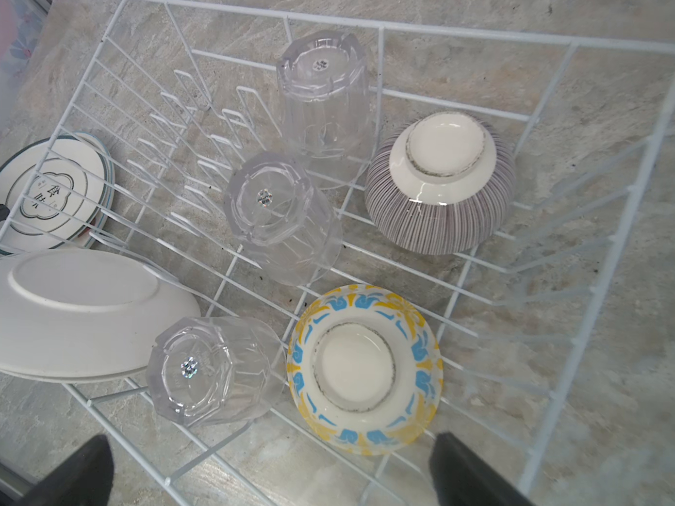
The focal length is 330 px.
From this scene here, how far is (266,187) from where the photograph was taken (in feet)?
0.752

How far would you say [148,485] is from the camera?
28.9 centimetres

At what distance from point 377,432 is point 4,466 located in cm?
46.1

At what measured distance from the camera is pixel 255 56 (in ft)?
1.372

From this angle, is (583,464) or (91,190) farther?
(91,190)

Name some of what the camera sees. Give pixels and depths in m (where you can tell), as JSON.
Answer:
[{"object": "white wire dish rack", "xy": [436, 33]}, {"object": "face-down white plate", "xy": [58, 308], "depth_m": 0.199}, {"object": "yellow-blue floral bowl", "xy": [365, 369], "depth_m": 0.216}, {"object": "purple-striped bowl", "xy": [441, 203], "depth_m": 0.250}]

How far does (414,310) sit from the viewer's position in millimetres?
257

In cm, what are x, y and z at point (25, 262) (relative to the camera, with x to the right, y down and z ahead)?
(-25.6, 0.6, 22.5)

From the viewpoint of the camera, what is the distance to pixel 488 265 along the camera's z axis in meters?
0.299

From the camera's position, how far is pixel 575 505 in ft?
0.824

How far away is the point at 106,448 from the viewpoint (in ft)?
0.253

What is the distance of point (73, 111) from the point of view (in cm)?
46.4

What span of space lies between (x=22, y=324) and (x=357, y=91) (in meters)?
0.280

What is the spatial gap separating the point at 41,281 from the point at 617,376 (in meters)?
0.425

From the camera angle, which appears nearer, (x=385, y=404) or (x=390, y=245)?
(x=385, y=404)

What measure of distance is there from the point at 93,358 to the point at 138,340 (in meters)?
0.032

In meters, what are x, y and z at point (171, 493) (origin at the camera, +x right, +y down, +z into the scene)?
(-0.100, 0.137, 0.177)

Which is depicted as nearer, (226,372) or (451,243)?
(226,372)
